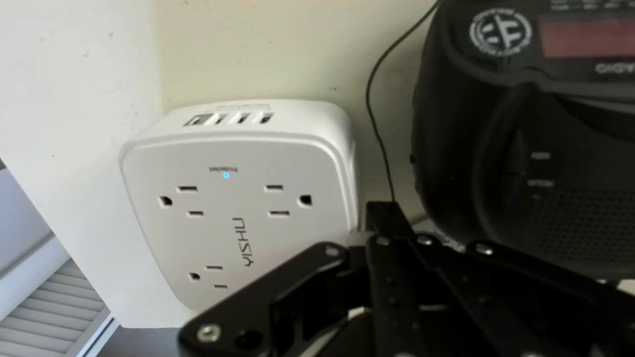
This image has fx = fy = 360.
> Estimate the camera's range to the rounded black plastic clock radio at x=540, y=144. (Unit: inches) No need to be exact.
Around 4 inches
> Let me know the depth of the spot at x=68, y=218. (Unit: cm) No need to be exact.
Around 23 centimeters
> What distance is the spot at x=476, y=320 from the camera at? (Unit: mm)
Around 83 millimeters
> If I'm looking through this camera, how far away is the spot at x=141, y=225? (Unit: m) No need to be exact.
Around 0.17 meters
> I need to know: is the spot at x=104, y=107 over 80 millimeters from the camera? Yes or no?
Yes
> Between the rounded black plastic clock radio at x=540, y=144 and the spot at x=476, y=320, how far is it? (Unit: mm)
Around 63 millimeters
